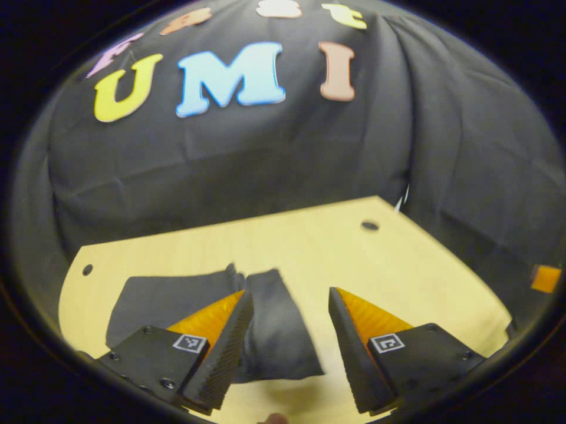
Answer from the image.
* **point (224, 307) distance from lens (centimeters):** 10.9
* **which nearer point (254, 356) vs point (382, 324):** point (382, 324)
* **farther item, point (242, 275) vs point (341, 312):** point (242, 275)
